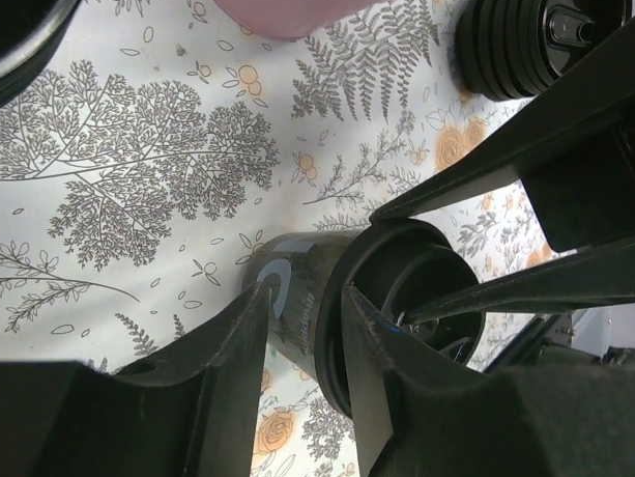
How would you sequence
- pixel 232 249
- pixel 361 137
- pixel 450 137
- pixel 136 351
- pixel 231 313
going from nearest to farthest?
pixel 231 313
pixel 136 351
pixel 232 249
pixel 361 137
pixel 450 137

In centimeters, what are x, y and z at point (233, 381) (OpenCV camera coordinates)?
(-1.7, 2.9, 8.2)

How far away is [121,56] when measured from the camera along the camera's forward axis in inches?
6.95

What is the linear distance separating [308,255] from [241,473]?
9.7cm

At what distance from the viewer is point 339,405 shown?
0.500ft

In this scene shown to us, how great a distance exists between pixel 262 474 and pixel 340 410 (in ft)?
0.457

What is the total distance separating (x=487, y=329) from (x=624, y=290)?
324 millimetres

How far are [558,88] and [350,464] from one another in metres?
0.289

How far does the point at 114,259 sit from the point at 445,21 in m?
0.296

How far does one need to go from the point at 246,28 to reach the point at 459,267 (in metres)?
0.161

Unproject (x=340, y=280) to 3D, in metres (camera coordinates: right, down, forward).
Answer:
(0.008, 0.015, 0.148)

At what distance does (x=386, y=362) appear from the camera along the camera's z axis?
0.078 m

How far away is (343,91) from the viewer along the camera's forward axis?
0.854ft

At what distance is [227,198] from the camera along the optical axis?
0.217m

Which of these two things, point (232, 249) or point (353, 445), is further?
point (353, 445)

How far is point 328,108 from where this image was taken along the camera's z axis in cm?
25.5

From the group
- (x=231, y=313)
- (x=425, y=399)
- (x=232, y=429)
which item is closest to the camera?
(x=425, y=399)

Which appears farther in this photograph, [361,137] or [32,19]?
[361,137]

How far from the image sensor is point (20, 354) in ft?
0.539

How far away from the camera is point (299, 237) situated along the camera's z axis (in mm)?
210

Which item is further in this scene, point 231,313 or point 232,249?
point 232,249

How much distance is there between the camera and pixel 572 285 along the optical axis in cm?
13.0

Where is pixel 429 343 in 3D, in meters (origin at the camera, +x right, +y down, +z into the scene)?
(0.047, 0.045, 0.173)
